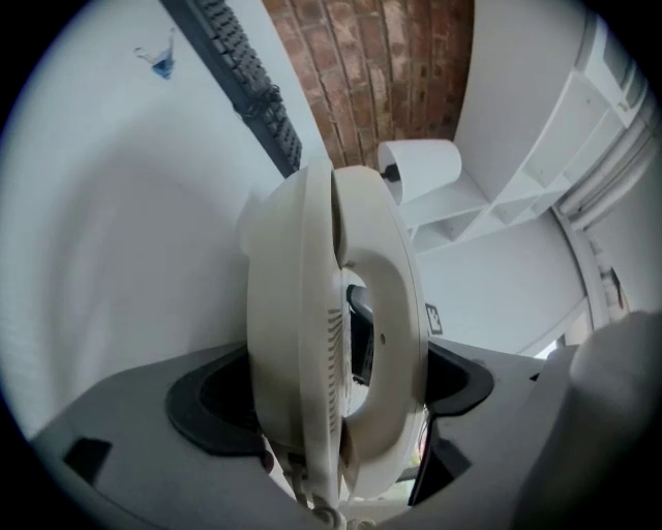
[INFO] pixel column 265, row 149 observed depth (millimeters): 192
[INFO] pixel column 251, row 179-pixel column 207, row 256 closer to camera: pixel column 207, row 256
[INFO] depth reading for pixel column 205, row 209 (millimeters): 94
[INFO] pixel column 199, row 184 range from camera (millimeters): 88
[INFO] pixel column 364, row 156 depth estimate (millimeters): 477
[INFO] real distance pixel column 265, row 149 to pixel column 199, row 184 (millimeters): 152
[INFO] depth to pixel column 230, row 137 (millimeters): 122
